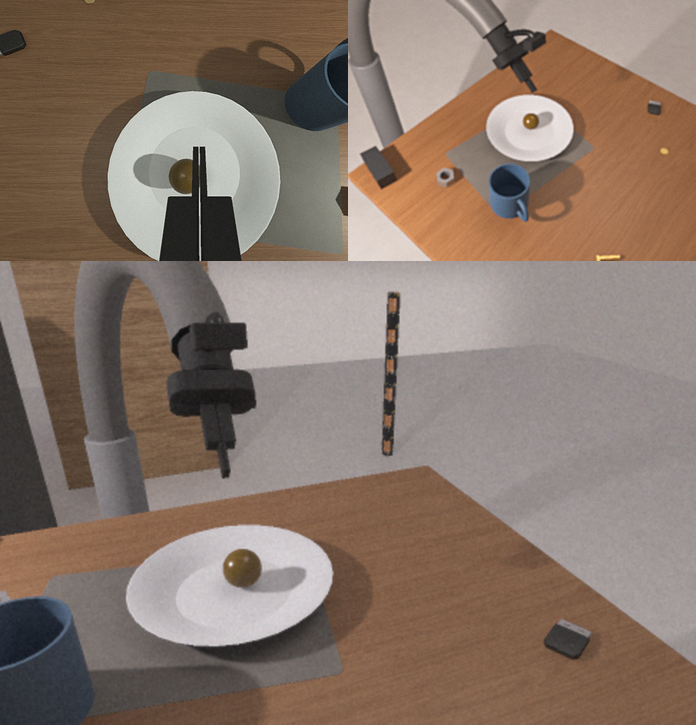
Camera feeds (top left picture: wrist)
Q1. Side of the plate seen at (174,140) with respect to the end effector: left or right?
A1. Left

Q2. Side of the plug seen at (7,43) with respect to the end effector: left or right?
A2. Left

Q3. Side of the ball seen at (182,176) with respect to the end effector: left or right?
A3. Left

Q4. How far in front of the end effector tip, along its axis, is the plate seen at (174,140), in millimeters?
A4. 118 millimeters

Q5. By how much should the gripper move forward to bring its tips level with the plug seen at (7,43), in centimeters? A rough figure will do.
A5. 23 centimeters

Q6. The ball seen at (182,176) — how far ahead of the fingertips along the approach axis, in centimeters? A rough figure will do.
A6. 5 centimeters

